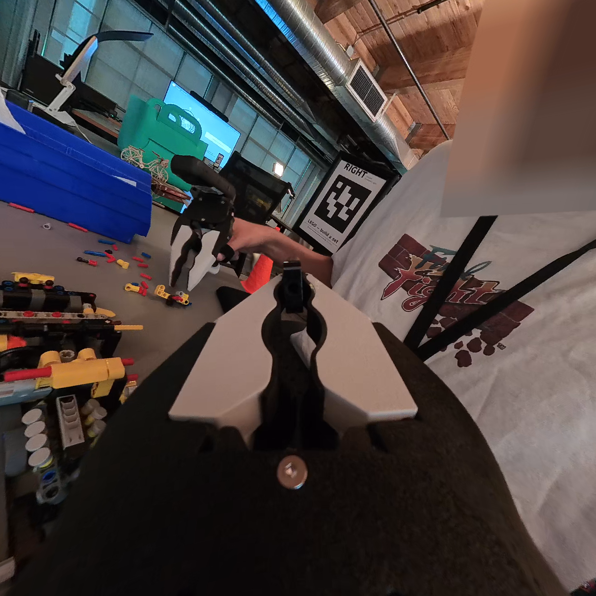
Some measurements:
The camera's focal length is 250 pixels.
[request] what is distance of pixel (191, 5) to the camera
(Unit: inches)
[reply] 167.4 in, roughly.
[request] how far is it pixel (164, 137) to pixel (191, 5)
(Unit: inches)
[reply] About 213.8 in, straight-line.
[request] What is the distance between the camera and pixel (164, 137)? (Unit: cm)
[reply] Roughly 111.6 cm from the viewpoint.
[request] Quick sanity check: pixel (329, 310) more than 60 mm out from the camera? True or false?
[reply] True
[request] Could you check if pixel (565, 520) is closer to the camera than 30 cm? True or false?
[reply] True
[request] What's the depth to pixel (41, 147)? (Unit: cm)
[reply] Depth: 33.3 cm.
